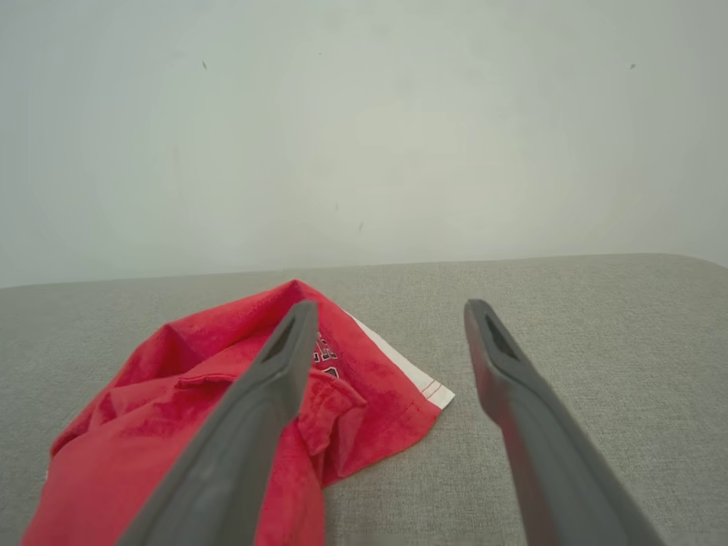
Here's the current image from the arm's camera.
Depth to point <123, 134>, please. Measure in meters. ~0.560 m
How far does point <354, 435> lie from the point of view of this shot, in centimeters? ~19.1 cm
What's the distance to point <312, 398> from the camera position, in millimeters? ~183 mm
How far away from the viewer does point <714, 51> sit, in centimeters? ~38.6 cm
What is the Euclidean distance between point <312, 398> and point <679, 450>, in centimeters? ~19.9 cm
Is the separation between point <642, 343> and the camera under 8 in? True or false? false
